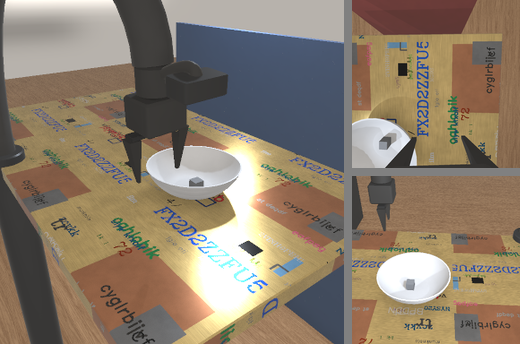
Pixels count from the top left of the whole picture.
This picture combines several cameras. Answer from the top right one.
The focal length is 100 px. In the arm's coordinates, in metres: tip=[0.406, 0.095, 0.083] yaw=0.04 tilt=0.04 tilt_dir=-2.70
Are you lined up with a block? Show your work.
Block: pixel (385, 143)
Going straight down, the gripper lands at: (439, 111)
Error right in the image ≈ -0.132 m
Error up in the image ≈ -0.066 m
Image right, in the arm's axes = (cos(yaw), sin(yaw)) = (cos(0.04), sin(0.04)) = (0.999, 0.040)
Image up, in the arm's axes = (-sin(yaw), cos(yaw)) = (-0.040, 0.999)
Move = error right × image right + error up × image up = -0.132 × (0.999, 0.040) + (-0.066) × (-0.040, 0.999) = (-0.129, -0.071) m
Goal = tip + move = (0.406, 0.095) + (-0.129, -0.071) = (0.277, 0.024) m
Distance to move = √((-0.129)² + (-0.071)²) = 0.147 m
Lined up (within 0.02 m)? 0.147 ≥ 0.02, so no
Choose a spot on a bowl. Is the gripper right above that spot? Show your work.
Bowl: pixel (369, 143)
Going straight down, the gripper lands at: (439, 111)
Error right in the image ≈ -0.184 m
Error up in the image ≈ -0.079 m
Image right, in the arm's axes = (cos(yaw), sin(yaw)) = (cos(0.04), sin(0.04)) = (0.999, 0.040)
Image up, in the arm's axes = (-sin(yaw), cos(yaw)) = (-0.040, 0.999)
Move = error right × image right + error up × image up = -0.184 × (0.999, 0.040) + (-0.079) × (-0.040, 0.999) = (-0.181, -0.086) m
Goal = tip + move = (0.406, 0.095) + (-0.181, -0.086) = (0.225, 0.009) m
Distance to move = √((-0.181)² + (-0.086)²) = 0.200 m
Lined up (within 0.02 m)? 0.200 ≥ 0.02, so no
